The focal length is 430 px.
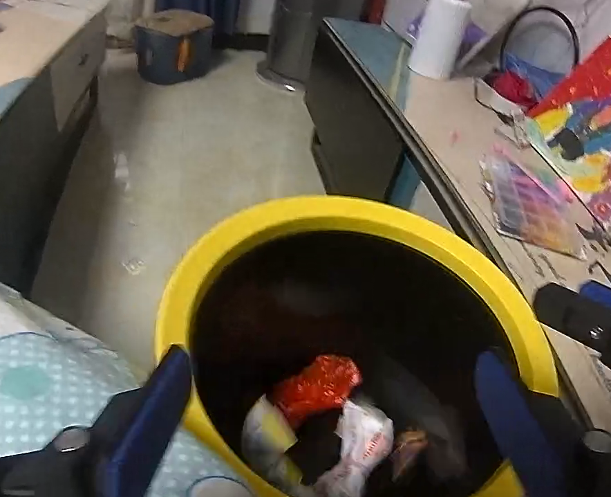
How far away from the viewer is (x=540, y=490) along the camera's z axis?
0.07 metres

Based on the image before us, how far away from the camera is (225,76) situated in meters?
1.67

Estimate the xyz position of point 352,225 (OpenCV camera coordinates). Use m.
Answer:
(0.039, -0.019, 0.348)

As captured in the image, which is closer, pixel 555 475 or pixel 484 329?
pixel 555 475

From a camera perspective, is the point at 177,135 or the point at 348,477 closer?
the point at 348,477

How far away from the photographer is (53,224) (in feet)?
3.10

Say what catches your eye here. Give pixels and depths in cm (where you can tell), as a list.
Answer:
- yellow-and-white snack bag (267, 429)
- red wrapper (317, 384): 43.1 cm
- dark snack wrapper (412, 446): 38.5 cm

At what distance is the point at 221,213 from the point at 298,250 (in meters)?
0.77

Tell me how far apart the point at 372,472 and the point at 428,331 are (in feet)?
0.53

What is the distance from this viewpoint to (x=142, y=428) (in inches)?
3.16

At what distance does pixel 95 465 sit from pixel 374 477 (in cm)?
39.0

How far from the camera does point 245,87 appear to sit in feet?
5.34

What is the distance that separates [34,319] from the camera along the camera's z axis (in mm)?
190

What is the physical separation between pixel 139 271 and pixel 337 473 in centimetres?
68.1

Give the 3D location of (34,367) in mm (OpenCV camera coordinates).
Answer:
(-116, 50, 149)

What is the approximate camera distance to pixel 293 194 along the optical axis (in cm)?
118.8

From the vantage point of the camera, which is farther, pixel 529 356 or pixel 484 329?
pixel 484 329

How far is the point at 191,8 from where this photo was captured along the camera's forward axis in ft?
5.27
